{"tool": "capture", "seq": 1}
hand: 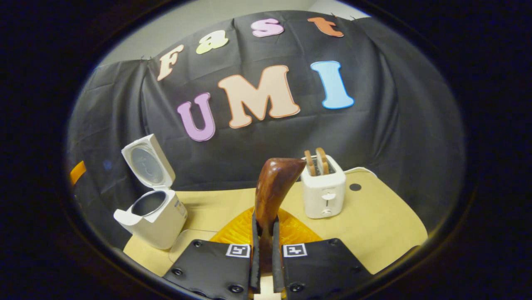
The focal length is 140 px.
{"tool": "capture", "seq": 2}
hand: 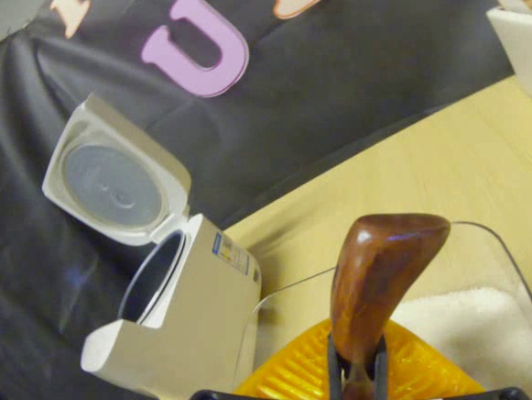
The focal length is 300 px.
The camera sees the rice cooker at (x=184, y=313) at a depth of 27.4 centimetres.
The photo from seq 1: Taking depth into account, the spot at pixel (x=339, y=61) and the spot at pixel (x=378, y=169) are 75.6 centimetres apart.
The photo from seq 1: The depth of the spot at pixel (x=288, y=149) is 69.1 centimetres.
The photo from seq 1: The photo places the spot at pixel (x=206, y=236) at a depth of 35.4 centimetres.
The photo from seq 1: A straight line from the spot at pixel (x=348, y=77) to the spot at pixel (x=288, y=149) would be 58.2 centimetres long.
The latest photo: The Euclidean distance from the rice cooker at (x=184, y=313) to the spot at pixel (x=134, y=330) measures 6.4 centimetres.
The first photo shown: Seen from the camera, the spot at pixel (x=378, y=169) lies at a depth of 60.0 centimetres.
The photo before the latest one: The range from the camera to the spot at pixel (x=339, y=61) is 48.9 centimetres.
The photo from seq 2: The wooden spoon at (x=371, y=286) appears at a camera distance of 8.0 centimetres.
